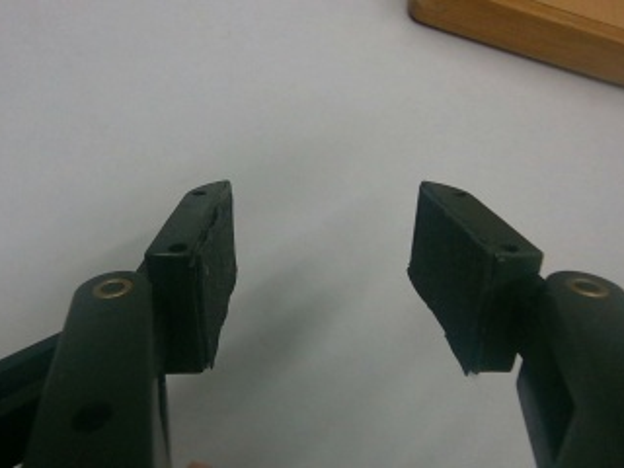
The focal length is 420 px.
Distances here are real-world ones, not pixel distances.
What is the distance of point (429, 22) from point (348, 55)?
4.5 cm

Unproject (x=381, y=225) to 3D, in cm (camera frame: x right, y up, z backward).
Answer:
(2.4, 0.3, -14.9)

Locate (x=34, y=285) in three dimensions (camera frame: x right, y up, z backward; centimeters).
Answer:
(-8.0, -1.5, -11.7)

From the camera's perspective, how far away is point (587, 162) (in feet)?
0.60

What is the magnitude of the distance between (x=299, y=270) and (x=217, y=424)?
0.167 feet

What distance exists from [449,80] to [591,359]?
0.15m

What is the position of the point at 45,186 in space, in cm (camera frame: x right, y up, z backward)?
(-8.4, 1.5, -12.9)

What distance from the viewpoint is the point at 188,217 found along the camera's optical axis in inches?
3.40

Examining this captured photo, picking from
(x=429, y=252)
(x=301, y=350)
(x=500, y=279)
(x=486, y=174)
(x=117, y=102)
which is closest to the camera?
(x=500, y=279)

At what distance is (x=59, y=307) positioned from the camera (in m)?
0.12

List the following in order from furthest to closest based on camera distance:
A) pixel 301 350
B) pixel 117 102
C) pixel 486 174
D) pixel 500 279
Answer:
pixel 486 174, pixel 117 102, pixel 301 350, pixel 500 279

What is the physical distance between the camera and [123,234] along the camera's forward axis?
129mm

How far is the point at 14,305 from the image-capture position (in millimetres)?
114

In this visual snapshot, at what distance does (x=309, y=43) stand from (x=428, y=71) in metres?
0.05

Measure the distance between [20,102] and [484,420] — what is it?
0.593 ft

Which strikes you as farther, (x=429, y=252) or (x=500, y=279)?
(x=429, y=252)

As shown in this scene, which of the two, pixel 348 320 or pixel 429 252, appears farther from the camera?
pixel 348 320

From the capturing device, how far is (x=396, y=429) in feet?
0.40

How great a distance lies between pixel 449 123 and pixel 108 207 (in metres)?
0.13

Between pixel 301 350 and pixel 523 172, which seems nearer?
pixel 301 350

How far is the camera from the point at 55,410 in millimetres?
50

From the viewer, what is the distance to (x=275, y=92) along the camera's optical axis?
16.2cm

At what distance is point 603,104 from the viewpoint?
7.93 inches
